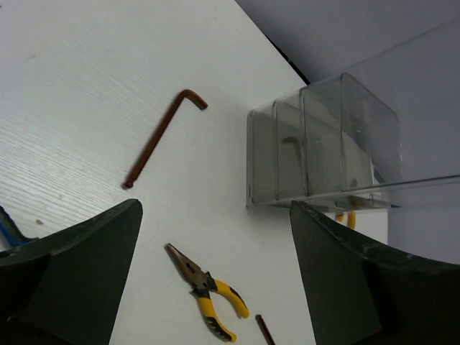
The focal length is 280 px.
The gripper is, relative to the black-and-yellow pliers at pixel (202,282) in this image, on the right.
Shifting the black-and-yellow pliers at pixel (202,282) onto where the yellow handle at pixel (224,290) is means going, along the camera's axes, 29 mm to the right, 20 mm down and 20 mm forward.
